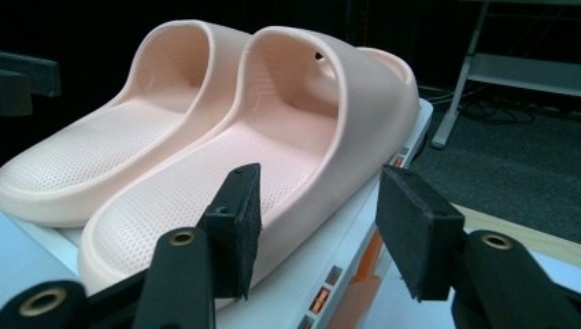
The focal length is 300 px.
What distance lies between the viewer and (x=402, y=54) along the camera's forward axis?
149.5 centimetres

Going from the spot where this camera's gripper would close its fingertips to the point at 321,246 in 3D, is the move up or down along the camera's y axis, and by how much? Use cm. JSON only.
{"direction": "down", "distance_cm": 3.5}

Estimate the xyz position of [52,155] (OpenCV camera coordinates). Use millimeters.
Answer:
(-136, -5, 170)

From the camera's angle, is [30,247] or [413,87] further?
[30,247]

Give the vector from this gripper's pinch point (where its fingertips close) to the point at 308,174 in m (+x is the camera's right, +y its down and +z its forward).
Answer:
(0.001, -0.001, 0.041)

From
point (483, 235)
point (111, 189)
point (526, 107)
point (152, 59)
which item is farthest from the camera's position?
point (526, 107)

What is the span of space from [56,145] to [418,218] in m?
0.20

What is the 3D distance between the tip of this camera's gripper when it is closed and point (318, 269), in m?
0.05

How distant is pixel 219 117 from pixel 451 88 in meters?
2.19

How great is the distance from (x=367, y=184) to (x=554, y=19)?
197.0 centimetres

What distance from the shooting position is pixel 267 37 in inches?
7.15

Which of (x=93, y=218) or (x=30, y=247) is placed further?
(x=30, y=247)

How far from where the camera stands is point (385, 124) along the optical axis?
18.5 cm

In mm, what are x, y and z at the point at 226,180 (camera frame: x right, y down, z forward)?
(-19, 5, 87)

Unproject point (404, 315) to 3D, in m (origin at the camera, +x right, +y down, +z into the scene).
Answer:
(0.112, 0.148, 0.289)

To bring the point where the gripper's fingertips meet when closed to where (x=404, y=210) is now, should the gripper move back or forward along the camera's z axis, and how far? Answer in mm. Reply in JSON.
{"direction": "back", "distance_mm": 32}

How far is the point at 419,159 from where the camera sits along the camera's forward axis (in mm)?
1551

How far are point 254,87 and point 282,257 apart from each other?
114 mm

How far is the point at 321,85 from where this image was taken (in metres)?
0.26

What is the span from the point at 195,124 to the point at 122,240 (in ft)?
0.33

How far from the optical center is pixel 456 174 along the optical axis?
144.1 centimetres

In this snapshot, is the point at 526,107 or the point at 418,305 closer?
the point at 418,305

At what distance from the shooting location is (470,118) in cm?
182.4

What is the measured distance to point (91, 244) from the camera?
4.90 inches

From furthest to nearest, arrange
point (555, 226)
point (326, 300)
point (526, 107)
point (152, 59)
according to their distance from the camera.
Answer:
point (526, 107) → point (555, 226) → point (152, 59) → point (326, 300)

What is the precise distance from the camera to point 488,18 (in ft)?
5.20

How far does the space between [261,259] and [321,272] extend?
30mm
